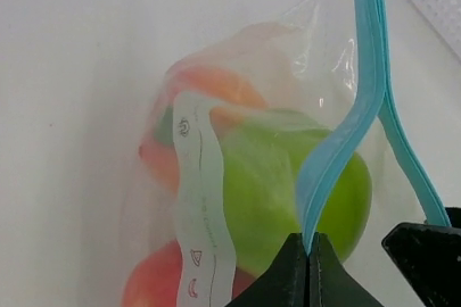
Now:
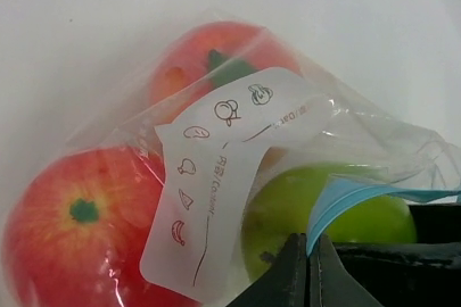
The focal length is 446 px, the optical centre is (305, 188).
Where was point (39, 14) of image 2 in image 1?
[24, 125]
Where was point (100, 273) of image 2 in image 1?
out of view
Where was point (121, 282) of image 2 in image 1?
out of view
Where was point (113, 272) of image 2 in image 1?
out of view
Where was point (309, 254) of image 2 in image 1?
on the gripper
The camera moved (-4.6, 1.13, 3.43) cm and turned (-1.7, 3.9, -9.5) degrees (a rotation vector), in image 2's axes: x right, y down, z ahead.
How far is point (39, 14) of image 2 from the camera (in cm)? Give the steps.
Same point in image 1: (24, 125)
Lens distortion: small
With the camera's turn undone = (24, 125) rotated by (1.7, -3.9, 9.5) degrees = (-6, 58)
Disparity in x = -6 - 39 = -45 px
Pixels from centre = -6 - 305 = -311 px
Depth = (focal length * move right - pixels from centre * move ahead) / disparity = (446 * (-4.6) - (-311) * 3.43) / (-45) = (-2051.6 - (-1066.73)) / (-45) = -984.87 / (-45) = 21.9 cm
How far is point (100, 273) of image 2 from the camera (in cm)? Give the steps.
Same point in image 1: out of view, so can't triangulate
Estimated depth ~ 16.3 cm
